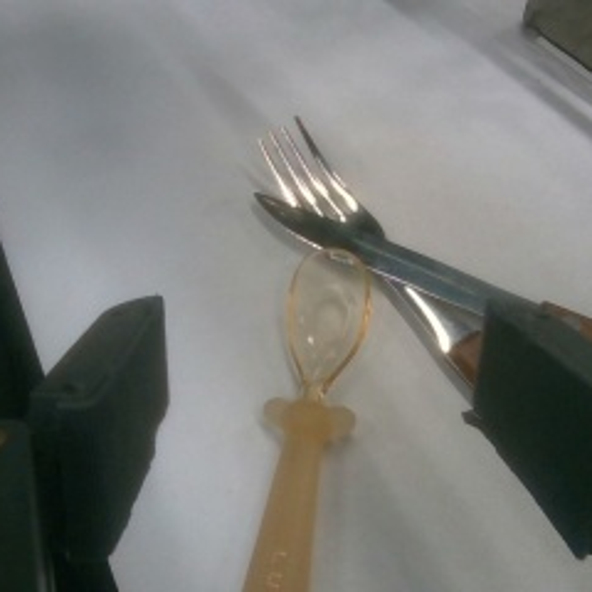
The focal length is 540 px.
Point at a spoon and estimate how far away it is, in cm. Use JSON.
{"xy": [329, 292], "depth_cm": 18.9}
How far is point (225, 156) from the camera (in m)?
0.23
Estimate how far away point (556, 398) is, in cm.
7.7
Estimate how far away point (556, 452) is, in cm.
7.7
